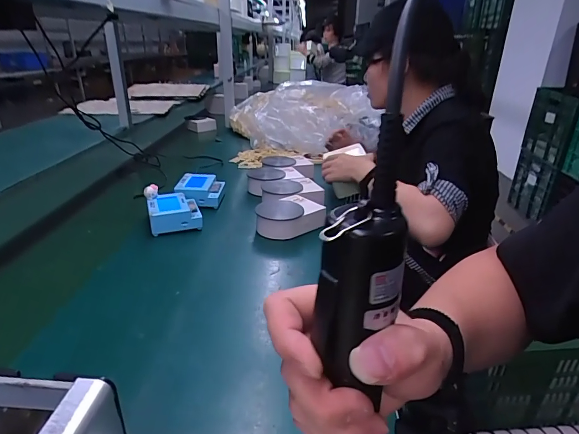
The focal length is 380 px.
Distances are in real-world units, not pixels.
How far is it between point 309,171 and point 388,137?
874mm

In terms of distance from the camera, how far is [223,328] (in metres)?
0.511

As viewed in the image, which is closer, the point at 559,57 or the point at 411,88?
the point at 411,88

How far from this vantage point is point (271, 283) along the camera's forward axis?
0.604 m

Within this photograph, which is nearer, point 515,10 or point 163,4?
point 163,4

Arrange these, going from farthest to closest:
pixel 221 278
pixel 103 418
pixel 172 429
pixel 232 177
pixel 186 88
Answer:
pixel 186 88 > pixel 232 177 > pixel 221 278 > pixel 172 429 > pixel 103 418

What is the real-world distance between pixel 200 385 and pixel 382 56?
2.361 ft

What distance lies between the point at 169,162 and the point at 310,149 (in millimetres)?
453

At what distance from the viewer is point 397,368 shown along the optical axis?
16.4 cm

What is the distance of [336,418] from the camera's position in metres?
0.185

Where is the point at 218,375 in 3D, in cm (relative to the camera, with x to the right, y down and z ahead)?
(-8.3, 18.5, 43.9)

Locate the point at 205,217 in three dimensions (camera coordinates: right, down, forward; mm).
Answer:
(-185, 2, 823)

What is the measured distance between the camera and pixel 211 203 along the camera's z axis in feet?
2.764

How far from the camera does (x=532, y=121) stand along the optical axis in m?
2.196

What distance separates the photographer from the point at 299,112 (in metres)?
1.291

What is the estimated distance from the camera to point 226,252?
0.687 m

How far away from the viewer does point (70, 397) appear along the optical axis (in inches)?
9.35

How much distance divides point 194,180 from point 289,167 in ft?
0.840

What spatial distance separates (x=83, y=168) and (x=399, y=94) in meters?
0.958

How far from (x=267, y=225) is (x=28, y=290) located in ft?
1.341

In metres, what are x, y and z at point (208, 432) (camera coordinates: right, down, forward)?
(-0.081, 0.216, 0.375)

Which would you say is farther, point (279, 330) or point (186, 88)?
point (186, 88)

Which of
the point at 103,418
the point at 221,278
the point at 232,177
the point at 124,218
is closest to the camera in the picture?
the point at 103,418
